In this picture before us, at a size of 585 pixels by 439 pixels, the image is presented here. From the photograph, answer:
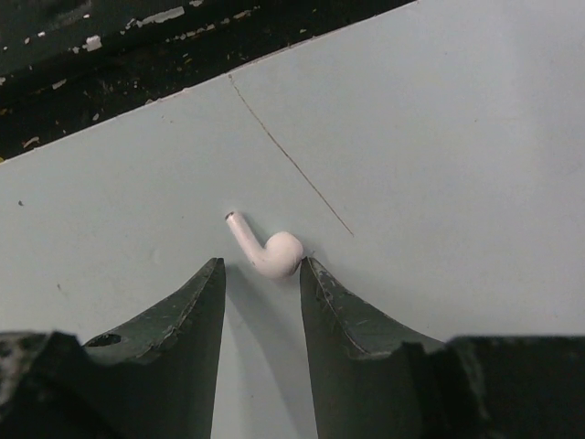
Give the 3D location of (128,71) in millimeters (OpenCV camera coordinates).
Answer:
(-63, -56, 145)

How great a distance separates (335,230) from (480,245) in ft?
0.20

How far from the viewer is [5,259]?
138mm

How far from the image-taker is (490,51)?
0.15 meters

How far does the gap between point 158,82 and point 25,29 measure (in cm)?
4.6

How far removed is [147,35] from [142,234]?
0.233ft

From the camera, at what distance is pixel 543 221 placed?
0.17 meters

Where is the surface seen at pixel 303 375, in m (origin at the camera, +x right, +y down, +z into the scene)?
(0.004, 0.067, 0.169)

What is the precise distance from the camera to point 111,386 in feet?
0.15

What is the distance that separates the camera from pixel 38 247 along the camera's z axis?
0.14 meters

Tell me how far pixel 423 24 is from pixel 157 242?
126mm

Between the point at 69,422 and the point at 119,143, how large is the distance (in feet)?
0.39

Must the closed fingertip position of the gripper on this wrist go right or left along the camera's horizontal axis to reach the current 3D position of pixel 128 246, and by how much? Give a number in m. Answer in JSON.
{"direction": "left", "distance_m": 0.051}

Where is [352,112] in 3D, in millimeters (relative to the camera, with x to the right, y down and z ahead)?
(22, -40, 147)

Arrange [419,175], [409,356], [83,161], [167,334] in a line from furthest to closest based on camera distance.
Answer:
[419,175], [83,161], [167,334], [409,356]

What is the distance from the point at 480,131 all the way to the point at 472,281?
62mm

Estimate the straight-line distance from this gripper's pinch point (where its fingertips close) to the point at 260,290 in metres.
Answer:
0.01

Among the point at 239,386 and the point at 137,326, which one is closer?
the point at 137,326

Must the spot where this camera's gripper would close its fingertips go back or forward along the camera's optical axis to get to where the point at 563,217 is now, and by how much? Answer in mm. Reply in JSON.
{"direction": "forward", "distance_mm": 22}

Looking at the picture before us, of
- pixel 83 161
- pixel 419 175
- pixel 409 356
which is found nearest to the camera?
pixel 409 356

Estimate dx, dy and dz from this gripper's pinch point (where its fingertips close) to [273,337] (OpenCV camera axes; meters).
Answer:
(0.004, 0.031, 0.014)

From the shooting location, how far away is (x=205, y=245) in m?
0.15

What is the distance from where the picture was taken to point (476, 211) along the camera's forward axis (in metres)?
0.16

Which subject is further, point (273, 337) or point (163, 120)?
point (273, 337)

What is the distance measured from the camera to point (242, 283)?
6.11 inches

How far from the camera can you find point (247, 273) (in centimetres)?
15.5
